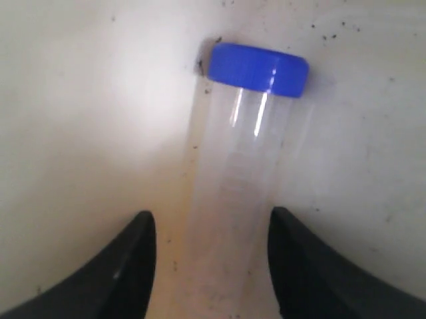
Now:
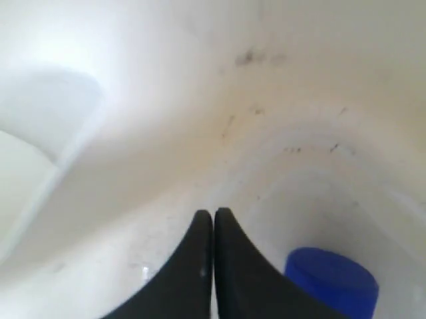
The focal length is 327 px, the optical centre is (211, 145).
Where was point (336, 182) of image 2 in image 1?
[421, 174]
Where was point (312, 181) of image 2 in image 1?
[383, 176]
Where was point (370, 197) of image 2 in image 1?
out of view
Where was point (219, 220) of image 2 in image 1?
on the gripper
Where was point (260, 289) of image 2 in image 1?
on the gripper
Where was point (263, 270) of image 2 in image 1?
on the gripper
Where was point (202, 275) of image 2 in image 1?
on the gripper
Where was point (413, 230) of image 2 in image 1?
out of view
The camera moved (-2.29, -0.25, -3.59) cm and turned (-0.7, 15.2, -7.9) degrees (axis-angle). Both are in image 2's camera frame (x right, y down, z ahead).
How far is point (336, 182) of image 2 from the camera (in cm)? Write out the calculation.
Match in image 1: (421, 174)
Lens distortion: small
Corrected for the turn = (421, 174) rotated by (0.7, -15.2, 7.9) degrees = (309, 187)
Parallax in x = 309 - 336 = -27 px
Pixels from centre = 309 - 211 = 98 px
Depth = (focal length * move right - pixels from centre * move ahead) / parallax = (327 * (-2.29) - 98 * (-3.59)) / (-27) = (-748.83 - (-351.82)) / (-27) = -397.01 / (-27) = 14.7 cm
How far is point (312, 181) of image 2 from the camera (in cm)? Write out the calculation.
Match in image 1: (383, 176)
Lens distortion: small
Corrected for the turn = (383, 176) rotated by (0.7, -15.2, 7.9) degrees = (279, 185)
Parallax in x = 279 - 312 = -33 px
Pixels from centre = 279 - 211 = 68 px
Depth = (focal length * move right - pixels from centre * move ahead) / parallax = (327 * (-2.29) - 68 * (-3.59)) / (-33) = (-748.83 - (-244.12)) / (-33) = -504.71 / (-33) = 15.3 cm
